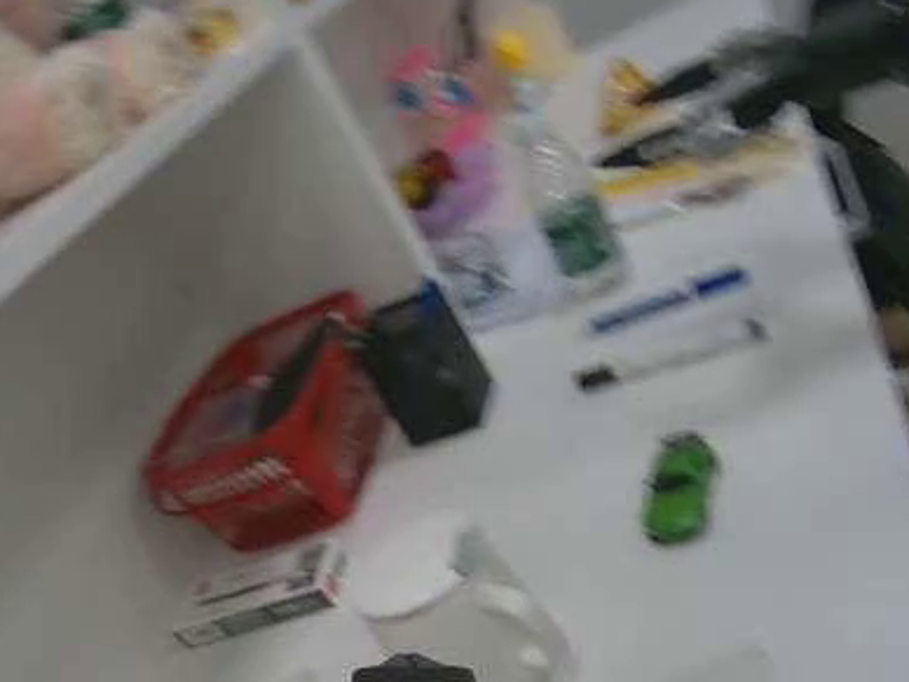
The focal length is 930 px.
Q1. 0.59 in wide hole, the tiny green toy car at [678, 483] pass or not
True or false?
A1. false

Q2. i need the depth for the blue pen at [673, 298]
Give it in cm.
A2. 77.6 cm

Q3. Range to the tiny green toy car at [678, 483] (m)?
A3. 0.570 m

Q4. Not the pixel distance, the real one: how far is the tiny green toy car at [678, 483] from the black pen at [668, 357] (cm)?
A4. 17.6 cm

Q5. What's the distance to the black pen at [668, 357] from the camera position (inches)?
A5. 28.0 in

